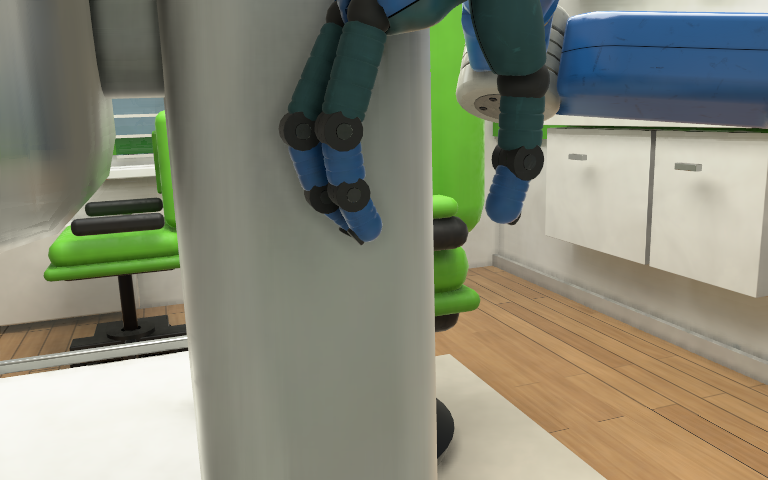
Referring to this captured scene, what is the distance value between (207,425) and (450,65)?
1.701 m

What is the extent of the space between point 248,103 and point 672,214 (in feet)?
9.832

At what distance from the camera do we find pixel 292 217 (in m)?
0.307

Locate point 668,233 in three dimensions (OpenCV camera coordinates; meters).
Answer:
(1.334, -0.030, 2.976)

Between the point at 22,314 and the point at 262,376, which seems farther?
the point at 22,314

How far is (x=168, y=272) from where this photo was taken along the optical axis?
4.155 metres

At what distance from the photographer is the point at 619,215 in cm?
328.5

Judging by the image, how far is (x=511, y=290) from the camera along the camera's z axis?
14.028 feet

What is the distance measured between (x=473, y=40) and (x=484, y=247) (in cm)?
447.6

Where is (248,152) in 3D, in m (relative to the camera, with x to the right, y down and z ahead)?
(-0.063, -0.041, 0.296)

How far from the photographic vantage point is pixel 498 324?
11.854 feet

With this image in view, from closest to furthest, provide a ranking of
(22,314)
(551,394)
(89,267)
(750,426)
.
(750,426)
(551,394)
(89,267)
(22,314)

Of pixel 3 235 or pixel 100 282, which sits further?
pixel 100 282

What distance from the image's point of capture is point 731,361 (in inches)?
114.25

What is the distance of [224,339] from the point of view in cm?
31.6

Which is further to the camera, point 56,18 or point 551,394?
point 551,394

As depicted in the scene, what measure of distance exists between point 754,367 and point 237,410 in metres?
3.035

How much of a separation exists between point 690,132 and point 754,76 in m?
2.561

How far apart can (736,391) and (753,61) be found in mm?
2619

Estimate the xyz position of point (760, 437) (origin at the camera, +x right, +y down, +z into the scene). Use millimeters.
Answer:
(1373, 720, 2314)

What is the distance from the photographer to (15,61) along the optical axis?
0.246 metres

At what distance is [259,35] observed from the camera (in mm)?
287

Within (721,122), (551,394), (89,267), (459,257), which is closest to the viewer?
(721,122)
